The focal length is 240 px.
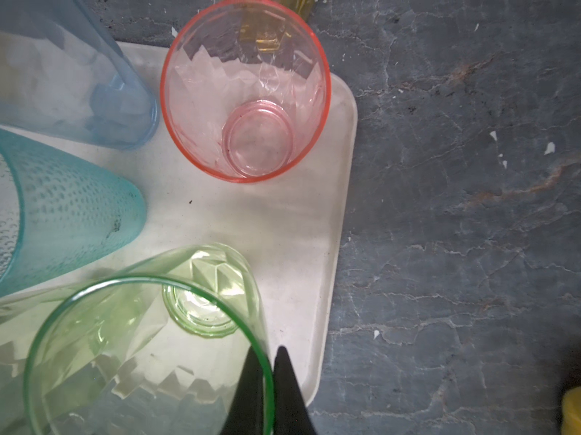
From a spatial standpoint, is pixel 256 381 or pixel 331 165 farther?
pixel 331 165

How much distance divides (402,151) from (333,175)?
2.49 inches

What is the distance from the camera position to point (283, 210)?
212 mm

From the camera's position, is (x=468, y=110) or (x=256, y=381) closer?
(x=256, y=381)

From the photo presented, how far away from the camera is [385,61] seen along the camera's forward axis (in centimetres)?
21.6

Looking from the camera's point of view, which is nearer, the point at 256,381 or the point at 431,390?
the point at 256,381

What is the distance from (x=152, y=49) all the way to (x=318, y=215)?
191 mm

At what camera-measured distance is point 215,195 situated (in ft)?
0.686

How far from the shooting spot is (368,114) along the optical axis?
21.7 centimetres

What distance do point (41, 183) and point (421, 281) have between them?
26.4 cm

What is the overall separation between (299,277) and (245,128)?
12.9cm

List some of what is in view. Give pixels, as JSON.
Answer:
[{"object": "short green glass", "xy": [147, 339]}]

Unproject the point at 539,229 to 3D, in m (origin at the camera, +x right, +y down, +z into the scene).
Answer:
(0.212, 0.010, 0.226)

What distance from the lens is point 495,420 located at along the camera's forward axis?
22.9 cm

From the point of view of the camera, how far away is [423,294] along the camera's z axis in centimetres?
22.3

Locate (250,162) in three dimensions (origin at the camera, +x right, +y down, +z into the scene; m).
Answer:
(-0.035, -0.044, 0.210)

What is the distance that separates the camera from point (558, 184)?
0.739ft

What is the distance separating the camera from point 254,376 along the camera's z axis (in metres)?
0.075
